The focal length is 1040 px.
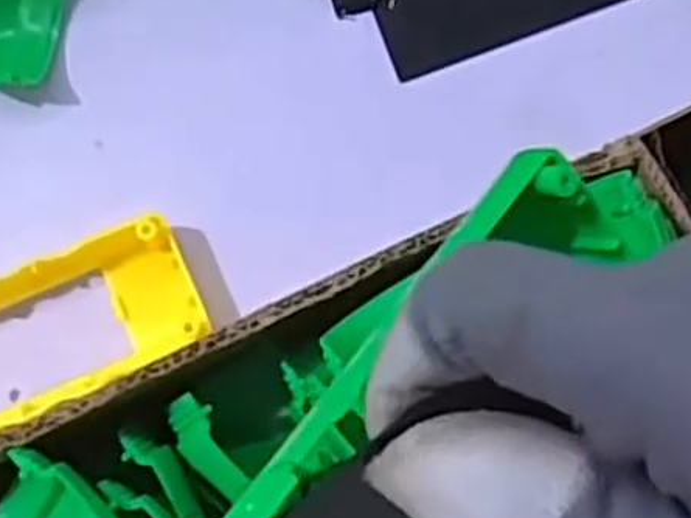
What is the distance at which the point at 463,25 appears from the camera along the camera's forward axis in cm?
33.8

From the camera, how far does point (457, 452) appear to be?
171 millimetres

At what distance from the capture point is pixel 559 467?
167 millimetres

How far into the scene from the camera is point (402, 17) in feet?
1.094

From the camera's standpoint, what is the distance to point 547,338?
152mm

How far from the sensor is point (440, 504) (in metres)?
0.171

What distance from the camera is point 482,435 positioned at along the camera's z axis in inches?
6.72

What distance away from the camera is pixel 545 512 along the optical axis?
167 mm

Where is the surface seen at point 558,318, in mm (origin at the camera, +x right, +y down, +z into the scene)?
(31, 9, 151)

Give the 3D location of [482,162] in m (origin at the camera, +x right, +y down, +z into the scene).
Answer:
(0.047, -0.033, 0.351)

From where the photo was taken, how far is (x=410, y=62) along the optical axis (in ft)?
1.106

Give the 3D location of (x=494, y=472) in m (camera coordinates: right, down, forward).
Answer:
(0.025, 0.035, 0.170)
